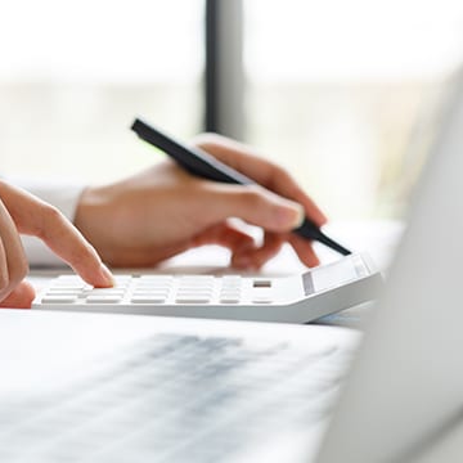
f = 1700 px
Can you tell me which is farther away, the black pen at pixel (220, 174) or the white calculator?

The black pen, it's more distant.

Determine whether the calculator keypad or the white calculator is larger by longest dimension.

Going with the white calculator.

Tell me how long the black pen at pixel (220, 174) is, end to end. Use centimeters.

around 14.4 cm

